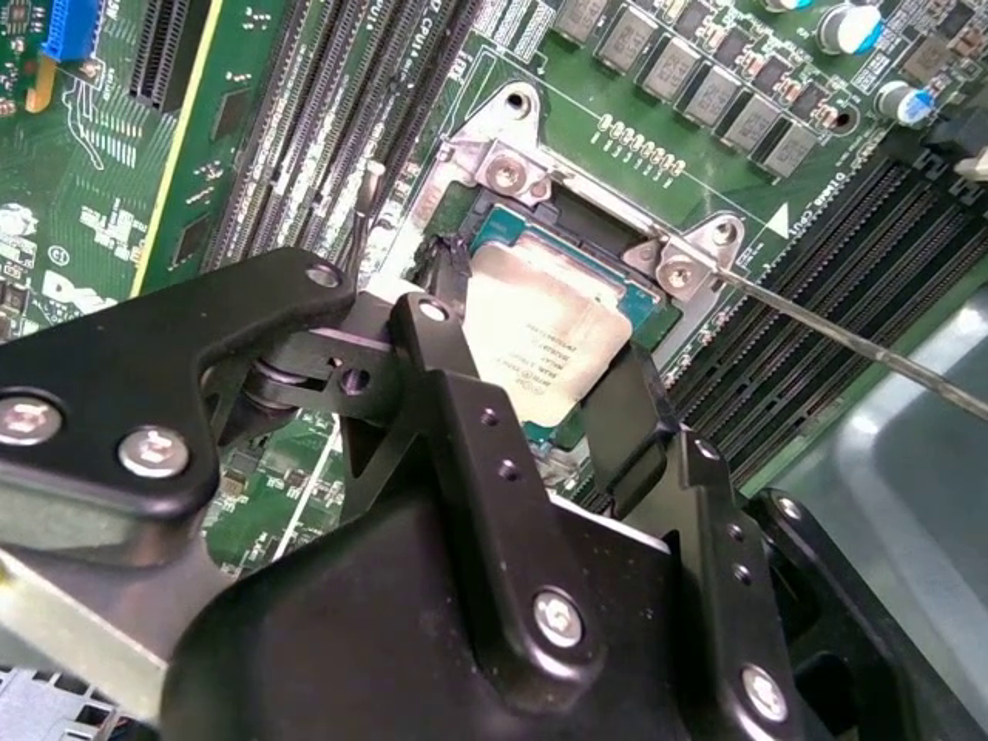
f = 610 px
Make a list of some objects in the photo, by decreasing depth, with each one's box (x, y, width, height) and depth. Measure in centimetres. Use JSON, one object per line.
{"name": "black memory slot", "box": [672, 156, 316, 326], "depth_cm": 14.1}
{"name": "black memory slot", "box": [372, 0, 114, 213], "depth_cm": 13.5}
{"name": "black memory slot", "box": [299, 0, 129, 250], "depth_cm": 13.2}
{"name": "black memory slot", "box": [249, 0, 123, 256], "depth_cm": 12.9}
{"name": "black memory slot", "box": [204, 0, 136, 270], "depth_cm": 12.7}
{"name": "silver cylindrical capacitor", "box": [875, 80, 61, 47], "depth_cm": 12.2}
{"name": "black memory slot", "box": [130, 0, 80, 113], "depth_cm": 11.8}
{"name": "green motherboard", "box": [0, 0, 988, 574], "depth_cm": 10.6}

